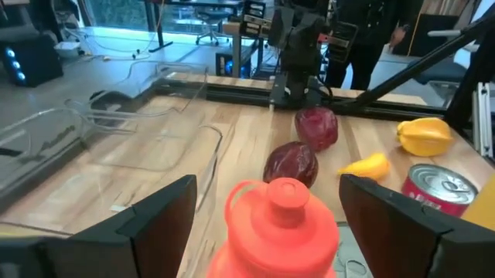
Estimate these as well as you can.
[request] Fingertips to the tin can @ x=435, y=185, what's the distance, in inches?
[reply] 14.0 inches in a straight line.
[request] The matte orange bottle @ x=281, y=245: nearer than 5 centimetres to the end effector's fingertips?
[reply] yep
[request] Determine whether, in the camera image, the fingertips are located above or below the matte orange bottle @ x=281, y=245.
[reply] In the camera image, the fingertips are above the matte orange bottle @ x=281, y=245.
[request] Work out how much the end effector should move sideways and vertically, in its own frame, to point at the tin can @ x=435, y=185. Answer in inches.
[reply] Shift 10.0 inches right and 4.9 inches down.
